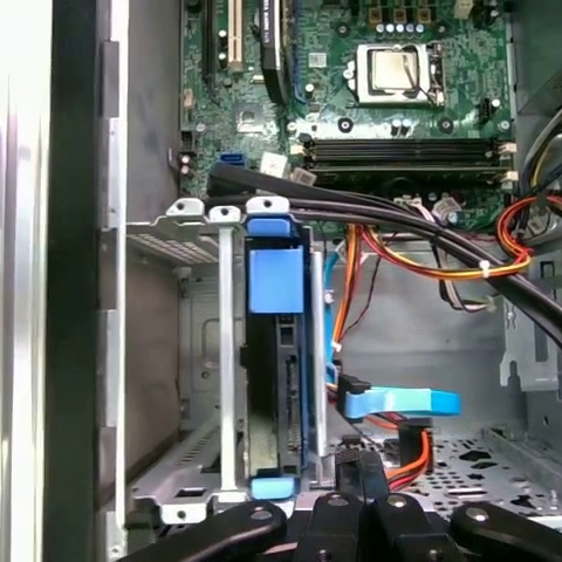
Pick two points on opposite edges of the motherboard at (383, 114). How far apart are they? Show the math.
Physical size ~ 24.3 cm
Endpoints: (182, 114), (511, 114)
Apparent size = 511 - 182 = 329 px
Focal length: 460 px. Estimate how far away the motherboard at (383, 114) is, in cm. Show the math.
Depth = focal length * physical size / apparent size = 460 * 24.3 / 329 = 34.0 cm
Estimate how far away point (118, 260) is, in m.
0.179
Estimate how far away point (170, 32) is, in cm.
32.2
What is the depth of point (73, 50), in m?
0.177
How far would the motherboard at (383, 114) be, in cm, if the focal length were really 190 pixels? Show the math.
Depth = focal length * physical size / apparent size = 190 * 24.3 / 329 = 14.0 cm
